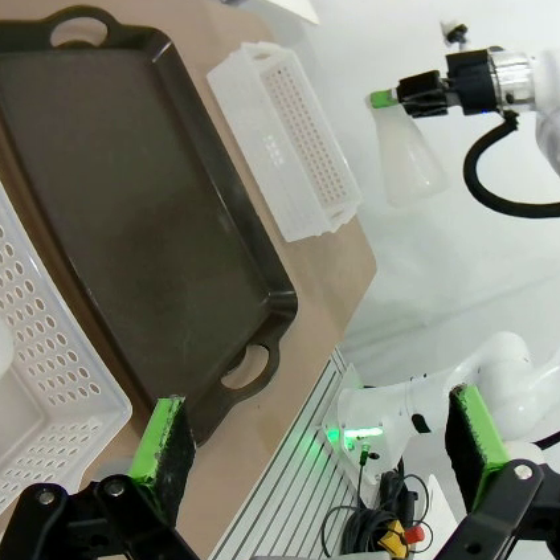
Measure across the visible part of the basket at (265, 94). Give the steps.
True size ≈ 27.8 cm
Edges: (242, 48), (331, 231)
Size in pixels = sqrt((331 - 242)^2 + (231 - 48)^2) = 203 px
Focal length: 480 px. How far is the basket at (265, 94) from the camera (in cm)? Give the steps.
Depth = focal length * true size / size in pixels = 480 * 27.8 / 203 = 65.7 cm
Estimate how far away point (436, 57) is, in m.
1.410
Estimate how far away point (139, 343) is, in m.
0.382
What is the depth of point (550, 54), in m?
0.552
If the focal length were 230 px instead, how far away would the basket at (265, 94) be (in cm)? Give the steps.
Depth = focal length * true size / size in pixels = 230 * 27.8 / 203 = 31.5 cm
